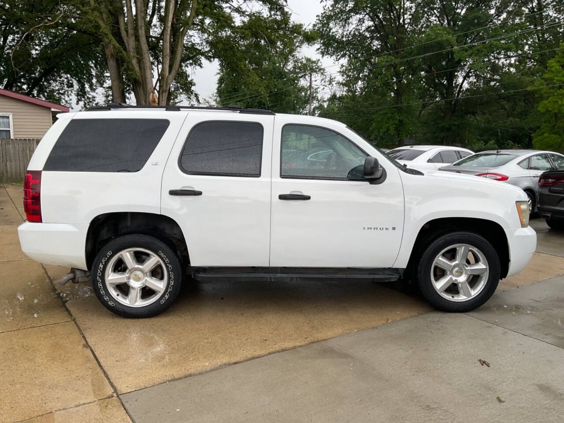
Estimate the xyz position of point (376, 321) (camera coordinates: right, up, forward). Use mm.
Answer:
(908, -1056, 4285)

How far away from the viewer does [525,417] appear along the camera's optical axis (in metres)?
2.76

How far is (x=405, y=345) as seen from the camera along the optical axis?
12.3 ft

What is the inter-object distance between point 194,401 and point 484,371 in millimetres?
2117

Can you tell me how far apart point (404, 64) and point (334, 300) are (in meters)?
31.5

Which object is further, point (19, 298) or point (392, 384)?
point (19, 298)

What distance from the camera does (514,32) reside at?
30.1 meters

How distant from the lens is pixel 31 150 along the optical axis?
54.5 feet

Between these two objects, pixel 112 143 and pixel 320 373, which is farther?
pixel 112 143

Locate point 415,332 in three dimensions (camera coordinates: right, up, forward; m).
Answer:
(1.20, -1.09, 4.02)

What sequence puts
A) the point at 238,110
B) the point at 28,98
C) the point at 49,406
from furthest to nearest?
the point at 28,98 > the point at 238,110 > the point at 49,406

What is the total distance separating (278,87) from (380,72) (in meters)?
18.7

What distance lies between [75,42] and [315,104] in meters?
32.3

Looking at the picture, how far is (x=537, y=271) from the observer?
614cm

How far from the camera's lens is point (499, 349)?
3.70m

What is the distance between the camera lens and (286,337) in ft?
12.8

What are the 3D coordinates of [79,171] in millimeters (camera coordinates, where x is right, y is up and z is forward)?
(-1826, 359, 4031)

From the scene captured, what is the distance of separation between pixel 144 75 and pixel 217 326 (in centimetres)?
1363

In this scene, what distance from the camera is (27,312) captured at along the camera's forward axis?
14.2 feet

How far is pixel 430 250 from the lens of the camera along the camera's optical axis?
433 centimetres

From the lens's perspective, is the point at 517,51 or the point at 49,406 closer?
the point at 49,406

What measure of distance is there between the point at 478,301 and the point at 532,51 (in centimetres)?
3533

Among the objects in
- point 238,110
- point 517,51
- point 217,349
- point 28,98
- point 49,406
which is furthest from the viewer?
point 517,51
